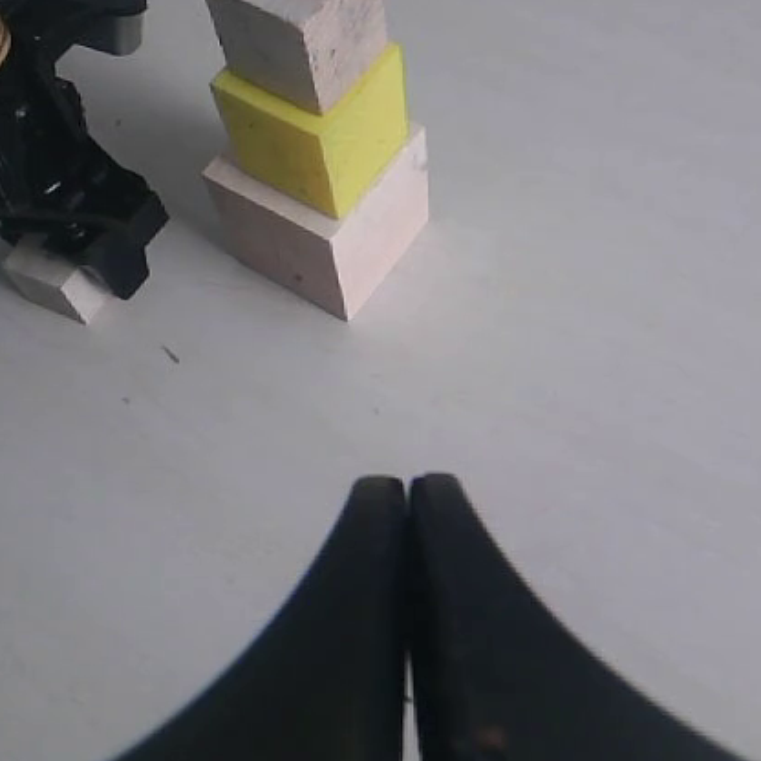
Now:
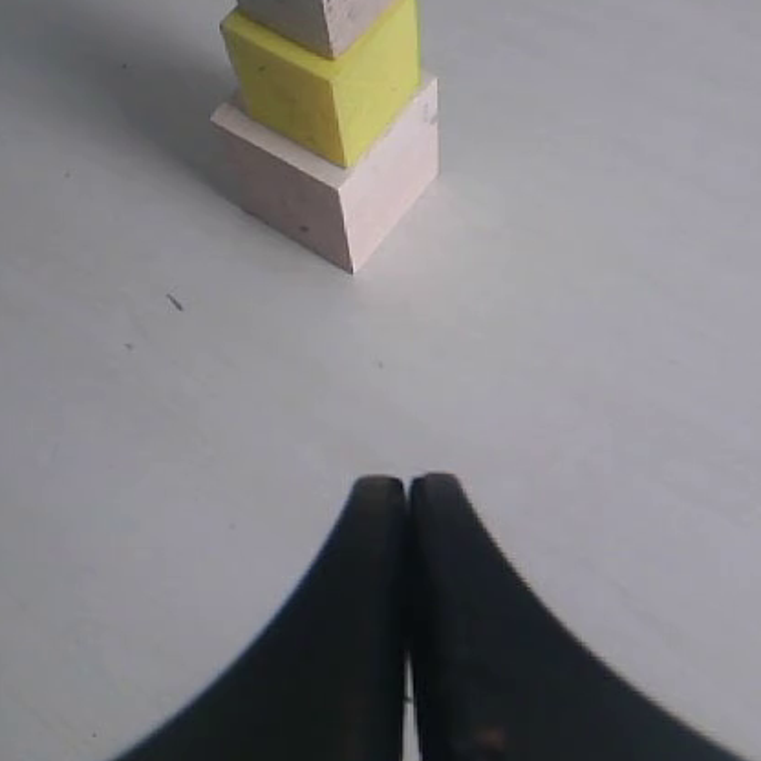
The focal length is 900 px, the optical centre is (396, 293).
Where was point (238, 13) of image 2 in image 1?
[228, 72]
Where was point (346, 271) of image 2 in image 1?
[341, 319]
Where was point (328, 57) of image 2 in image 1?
[316, 113]
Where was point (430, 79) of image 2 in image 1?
[418, 129]
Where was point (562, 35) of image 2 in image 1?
[547, 80]
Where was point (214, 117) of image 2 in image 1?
[207, 172]
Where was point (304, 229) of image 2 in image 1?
[298, 278]
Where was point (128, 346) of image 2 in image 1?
[126, 401]
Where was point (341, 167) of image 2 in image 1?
[333, 218]
